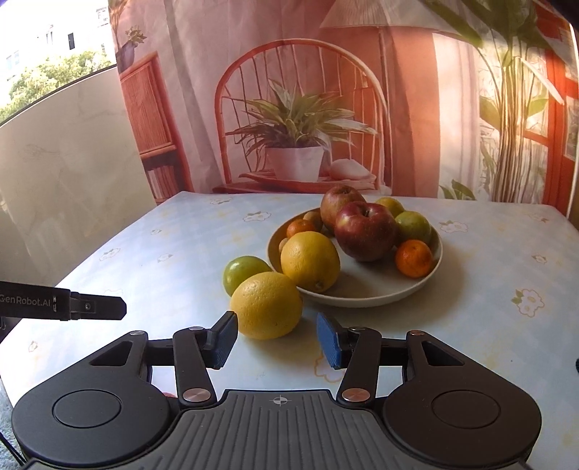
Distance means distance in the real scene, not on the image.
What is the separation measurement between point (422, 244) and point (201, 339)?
22.8cm

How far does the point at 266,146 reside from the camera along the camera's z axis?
602 mm

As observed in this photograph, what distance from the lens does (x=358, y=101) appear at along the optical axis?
46.4cm

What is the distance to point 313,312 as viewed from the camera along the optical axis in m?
0.245

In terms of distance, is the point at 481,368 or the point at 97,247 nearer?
the point at 481,368

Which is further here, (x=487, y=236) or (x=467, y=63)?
(x=467, y=63)

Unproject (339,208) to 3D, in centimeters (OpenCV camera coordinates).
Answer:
(7.2, -5.3, 31.1)

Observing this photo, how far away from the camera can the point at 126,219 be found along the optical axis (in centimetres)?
97.6

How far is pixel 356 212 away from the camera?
26.3 centimetres

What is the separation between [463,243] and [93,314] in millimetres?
394

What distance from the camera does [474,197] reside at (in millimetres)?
478

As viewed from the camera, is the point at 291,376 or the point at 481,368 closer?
the point at 481,368

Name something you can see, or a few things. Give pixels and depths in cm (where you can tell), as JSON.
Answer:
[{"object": "desk", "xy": [488, 260], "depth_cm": 24.7}, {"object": "shallow white bowl", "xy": [366, 293]}, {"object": "green apple", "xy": [245, 273]}, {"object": "large yellow citrus", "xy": [309, 260], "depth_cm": 23.6}]

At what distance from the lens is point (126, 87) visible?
24.08 inches

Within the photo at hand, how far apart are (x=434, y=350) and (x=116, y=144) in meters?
1.106

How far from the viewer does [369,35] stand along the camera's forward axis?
0.370m

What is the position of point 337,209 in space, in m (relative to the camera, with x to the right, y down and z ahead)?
(0.070, -0.051, 0.312)

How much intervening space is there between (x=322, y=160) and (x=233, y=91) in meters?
0.265
